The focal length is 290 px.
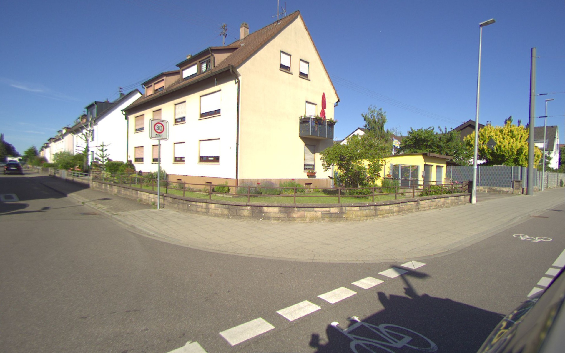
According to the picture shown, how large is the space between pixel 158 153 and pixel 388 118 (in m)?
35.8

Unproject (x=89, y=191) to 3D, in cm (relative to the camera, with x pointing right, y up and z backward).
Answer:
(-1014, -96, -1562)

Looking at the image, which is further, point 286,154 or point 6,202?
point 286,154

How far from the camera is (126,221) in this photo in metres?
8.25

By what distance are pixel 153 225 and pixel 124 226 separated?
905mm

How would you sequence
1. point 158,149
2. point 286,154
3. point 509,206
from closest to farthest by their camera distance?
point 509,206, point 286,154, point 158,149

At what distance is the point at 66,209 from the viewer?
10.4 m

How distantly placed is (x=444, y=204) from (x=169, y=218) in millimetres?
10985

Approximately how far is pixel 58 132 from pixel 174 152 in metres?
67.5

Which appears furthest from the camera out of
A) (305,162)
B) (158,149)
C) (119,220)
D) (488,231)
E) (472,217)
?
(158,149)

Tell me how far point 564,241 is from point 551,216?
5.84 m

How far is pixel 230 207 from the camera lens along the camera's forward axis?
8565 millimetres

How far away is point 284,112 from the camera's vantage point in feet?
58.5

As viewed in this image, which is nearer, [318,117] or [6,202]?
[6,202]

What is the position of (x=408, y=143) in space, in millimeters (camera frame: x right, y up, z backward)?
(15548, 3404, -35107)

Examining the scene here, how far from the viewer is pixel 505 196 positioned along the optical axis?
1837 cm

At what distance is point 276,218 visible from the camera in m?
8.30

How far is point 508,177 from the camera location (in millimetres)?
23201

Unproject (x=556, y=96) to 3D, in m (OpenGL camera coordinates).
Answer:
(26.78, 7.09, -28.21)

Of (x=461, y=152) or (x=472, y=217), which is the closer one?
(x=472, y=217)

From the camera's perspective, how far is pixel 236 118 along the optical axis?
52.2 feet

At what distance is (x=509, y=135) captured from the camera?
1202 inches

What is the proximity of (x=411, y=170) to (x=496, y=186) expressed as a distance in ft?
29.0
